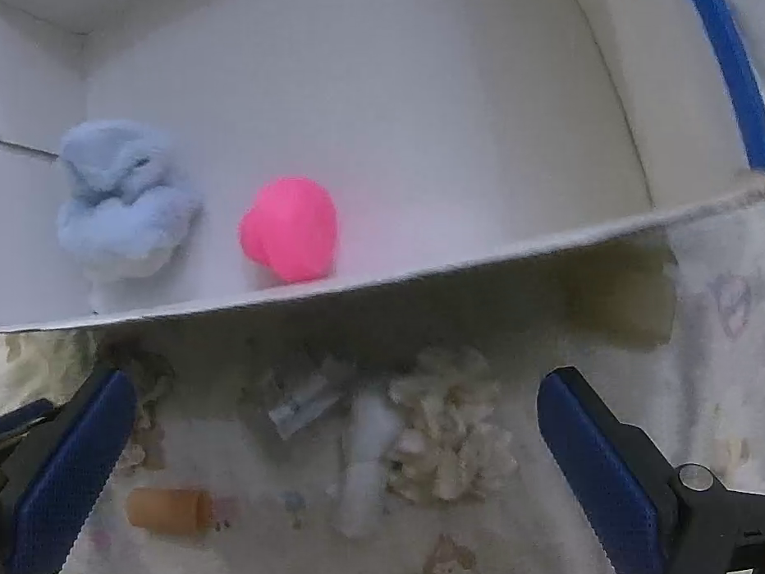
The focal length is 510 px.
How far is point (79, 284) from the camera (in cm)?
29.8
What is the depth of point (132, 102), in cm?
30.0
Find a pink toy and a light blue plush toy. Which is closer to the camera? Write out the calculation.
Pink toy: at (290, 227), depth ≈ 20.0 cm
Light blue plush toy: at (125, 215), depth ≈ 23.3 cm
Depths: 20.0 < 23.3
Closer: pink toy
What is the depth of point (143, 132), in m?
0.24
